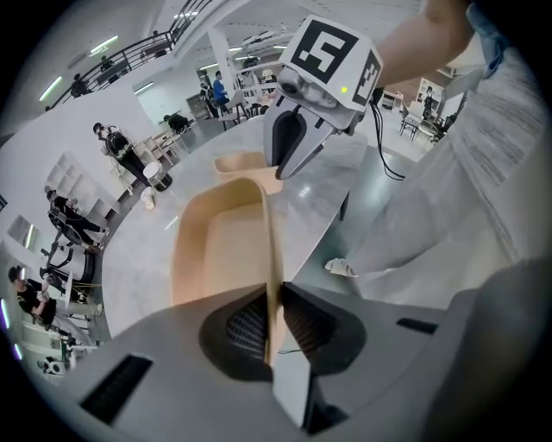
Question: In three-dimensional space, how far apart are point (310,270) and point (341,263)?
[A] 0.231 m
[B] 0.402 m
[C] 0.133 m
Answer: [A]

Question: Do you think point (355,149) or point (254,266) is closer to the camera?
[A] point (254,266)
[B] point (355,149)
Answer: [A]

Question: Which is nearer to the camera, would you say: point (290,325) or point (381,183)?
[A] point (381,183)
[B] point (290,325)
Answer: [B]

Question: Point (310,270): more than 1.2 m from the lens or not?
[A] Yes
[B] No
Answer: [B]

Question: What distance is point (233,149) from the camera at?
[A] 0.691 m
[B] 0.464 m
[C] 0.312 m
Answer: [B]

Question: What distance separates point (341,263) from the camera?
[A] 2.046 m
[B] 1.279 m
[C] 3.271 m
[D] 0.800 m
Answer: [D]

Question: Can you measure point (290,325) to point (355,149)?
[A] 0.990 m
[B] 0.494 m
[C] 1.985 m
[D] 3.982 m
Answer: [B]

